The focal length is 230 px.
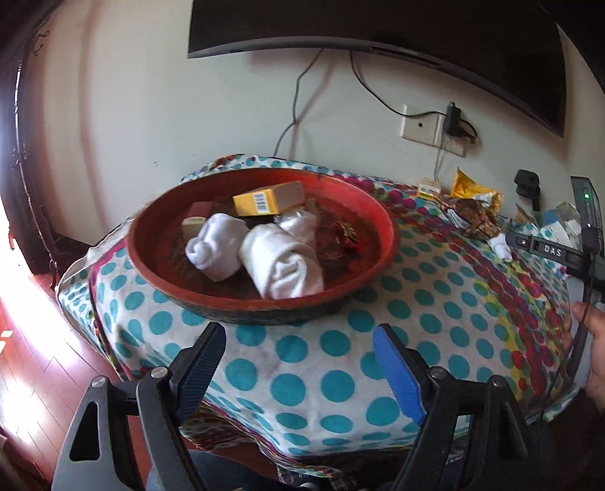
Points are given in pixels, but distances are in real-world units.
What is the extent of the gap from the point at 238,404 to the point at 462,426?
189 mm

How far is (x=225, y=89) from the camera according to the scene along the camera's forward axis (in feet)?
1.515

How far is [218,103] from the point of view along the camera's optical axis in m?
0.489

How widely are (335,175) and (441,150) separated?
0.289 metres

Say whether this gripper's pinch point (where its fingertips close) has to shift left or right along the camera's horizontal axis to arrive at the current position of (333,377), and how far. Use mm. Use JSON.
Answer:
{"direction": "right", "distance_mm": 25}

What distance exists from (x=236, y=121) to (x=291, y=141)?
16.2 cm

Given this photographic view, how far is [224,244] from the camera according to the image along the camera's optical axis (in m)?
0.195

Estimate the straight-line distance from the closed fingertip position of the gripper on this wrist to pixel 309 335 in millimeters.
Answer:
51

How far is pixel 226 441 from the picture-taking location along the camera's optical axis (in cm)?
39.9

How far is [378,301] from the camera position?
207 mm

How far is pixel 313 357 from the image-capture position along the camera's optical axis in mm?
159

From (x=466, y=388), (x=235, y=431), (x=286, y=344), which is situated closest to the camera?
(x=466, y=388)

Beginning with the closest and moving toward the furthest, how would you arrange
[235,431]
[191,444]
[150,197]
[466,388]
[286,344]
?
[466,388] < [286,344] < [235,431] < [191,444] < [150,197]

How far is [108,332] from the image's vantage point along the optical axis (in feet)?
0.625

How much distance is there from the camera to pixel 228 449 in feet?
1.530

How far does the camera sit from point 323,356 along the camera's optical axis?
0.525 ft

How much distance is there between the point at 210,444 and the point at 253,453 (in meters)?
0.185

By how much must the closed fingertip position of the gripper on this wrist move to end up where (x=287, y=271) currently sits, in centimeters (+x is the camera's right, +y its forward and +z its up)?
(-0.8, 3.8, 2.7)

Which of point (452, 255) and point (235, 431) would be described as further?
point (235, 431)

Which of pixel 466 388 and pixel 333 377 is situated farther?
pixel 333 377

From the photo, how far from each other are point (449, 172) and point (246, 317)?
582mm

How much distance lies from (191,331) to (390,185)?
1.650 ft

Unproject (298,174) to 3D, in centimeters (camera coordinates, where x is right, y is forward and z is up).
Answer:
(-0.1, 39.2, 15.3)

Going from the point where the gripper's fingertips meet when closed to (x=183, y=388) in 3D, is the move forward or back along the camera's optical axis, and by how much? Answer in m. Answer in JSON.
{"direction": "back", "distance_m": 0.068}

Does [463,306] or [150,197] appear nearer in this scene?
[463,306]

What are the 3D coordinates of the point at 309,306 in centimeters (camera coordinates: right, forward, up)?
(0.7, 15.3, -3.0)

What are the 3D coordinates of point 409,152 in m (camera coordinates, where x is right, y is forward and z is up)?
(0.268, 0.470, 0.261)
